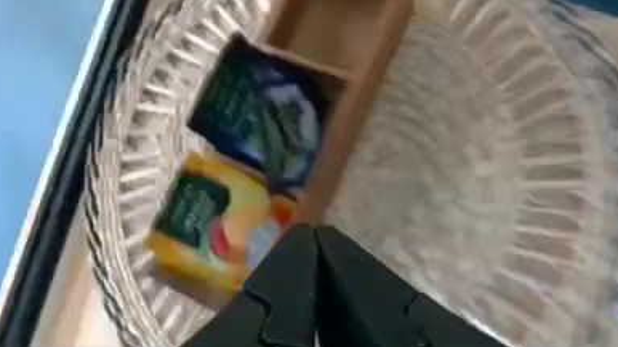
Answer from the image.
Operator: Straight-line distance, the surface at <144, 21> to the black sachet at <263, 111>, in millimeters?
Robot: About 186mm
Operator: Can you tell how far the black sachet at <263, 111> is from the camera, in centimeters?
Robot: About 30.6cm
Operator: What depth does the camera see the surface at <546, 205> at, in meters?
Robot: About 0.328m
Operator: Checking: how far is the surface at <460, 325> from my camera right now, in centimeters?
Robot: About 6.8cm
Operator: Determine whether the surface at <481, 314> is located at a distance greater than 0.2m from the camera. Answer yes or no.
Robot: Yes
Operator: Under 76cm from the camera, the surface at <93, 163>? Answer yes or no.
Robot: Yes
